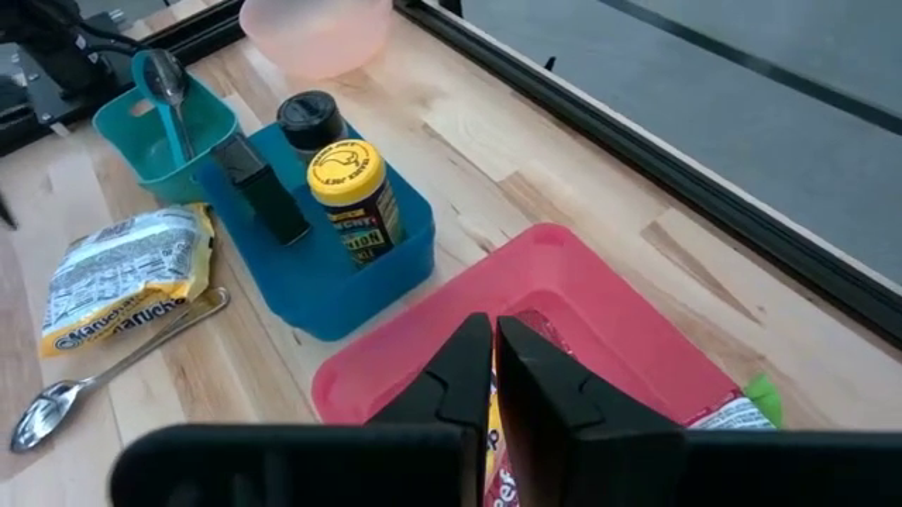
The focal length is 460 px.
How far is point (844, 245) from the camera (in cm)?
125.3
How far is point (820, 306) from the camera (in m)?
0.313
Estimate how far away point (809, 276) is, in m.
0.315
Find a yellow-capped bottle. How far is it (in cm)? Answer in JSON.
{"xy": [346, 169], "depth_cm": 28.5}
